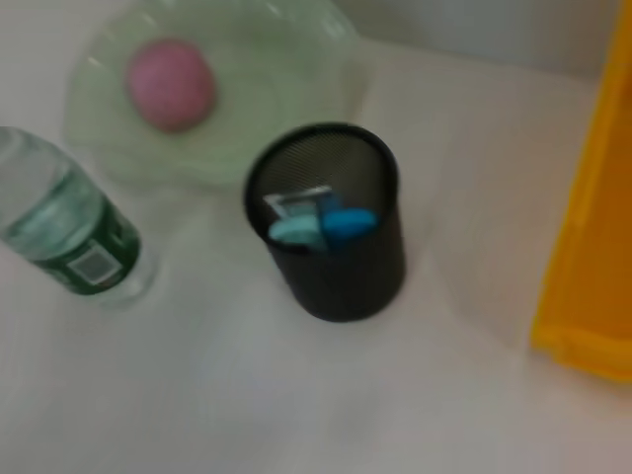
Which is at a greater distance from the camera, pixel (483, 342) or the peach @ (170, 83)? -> Looks like the peach @ (170, 83).
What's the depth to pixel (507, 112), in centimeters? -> I'd say 43.5 cm.
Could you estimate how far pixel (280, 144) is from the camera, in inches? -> I'd say 12.9 in.
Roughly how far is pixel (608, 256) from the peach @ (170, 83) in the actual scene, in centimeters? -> Best guess: 32.0 cm.
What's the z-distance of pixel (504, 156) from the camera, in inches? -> Depth: 16.5 in.
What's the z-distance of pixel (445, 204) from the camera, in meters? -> Roughly 0.408 m from the viewpoint.
